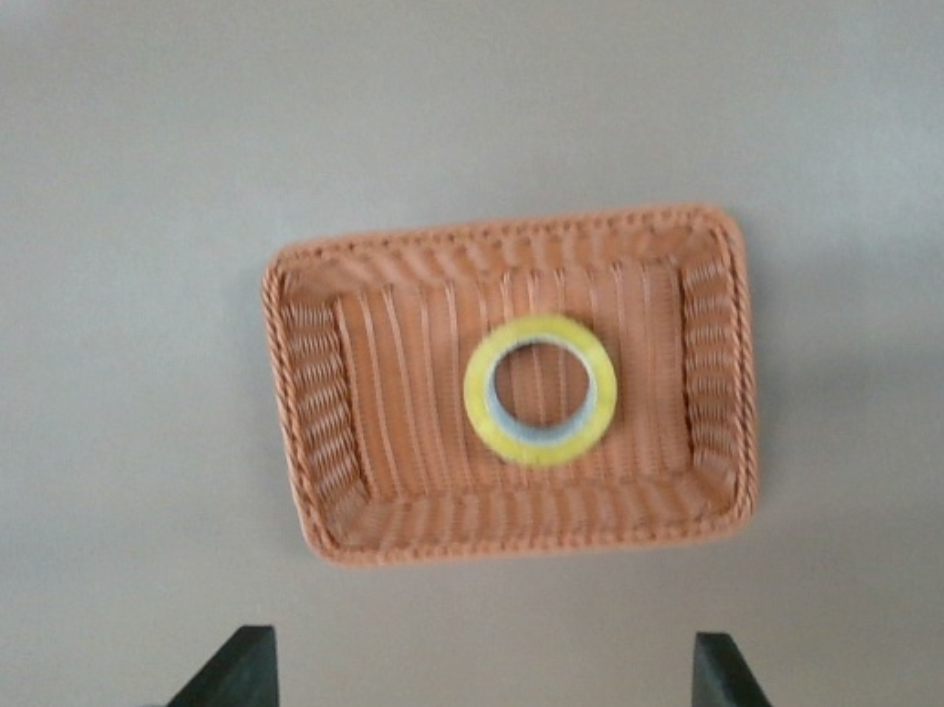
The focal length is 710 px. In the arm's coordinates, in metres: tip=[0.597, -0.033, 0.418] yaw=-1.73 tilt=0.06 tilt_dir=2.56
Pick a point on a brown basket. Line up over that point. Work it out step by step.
Brown basket: pixel (377, 318)
Spot straight below the gripper: (532, 407)
Error right in the image ~ -0.123 m
Error up in the image ~ 0.074 m
Image right, in the arm's axes = (cos(yaw), sin(yaw)) = (cos(-1.73), sin(-1.73)) = (-0.159, -0.987)
Image up, in the arm's axes = (-sin(yaw), cos(yaw)) = (0.987, -0.159)
Move = error right * image right + error up * image up = -0.123 * (-0.159, -0.987) + 0.074 * (0.987, -0.159) = (0.093, 0.110) m
Goal = tip + move = (0.597, -0.033) + (0.093, 0.110) = (0.690, 0.077) m
Length of the move = sqrt(0.093**2 + 0.110**2) = 0.144 m
Lined up before the move (within 0.02 m)? 0.144 >= 0.02, so no
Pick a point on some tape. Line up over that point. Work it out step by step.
Tape: pixel (519, 443)
Spot straight below the gripper: (532, 407)
Error right in the image ~ -0.009 m
Error up in the image ~ -0.021 m
Image right, in the arm's axes = (cos(yaw), sin(yaw)) = (cos(-1.73), sin(-1.73)) = (-0.159, -0.987)
Image up, in the arm's axes = (-sin(yaw), cos(yaw)) = (0.987, -0.159)
Move = error right * image right + error up * image up = -0.009 * (-0.159, -0.987) + (-0.021) * (0.987, -0.159) = (-0.019, 0.012) m
Goal = tip + move = (0.597, -0.033) + (-0.019, 0.012) = (0.578, -0.021) m
Length of the move = sqrt((-0.019)**2 + 0.012**2) = 0.022 m
Lined up before the move (within 0.02 m)? 0.022 >= 0.02, so no
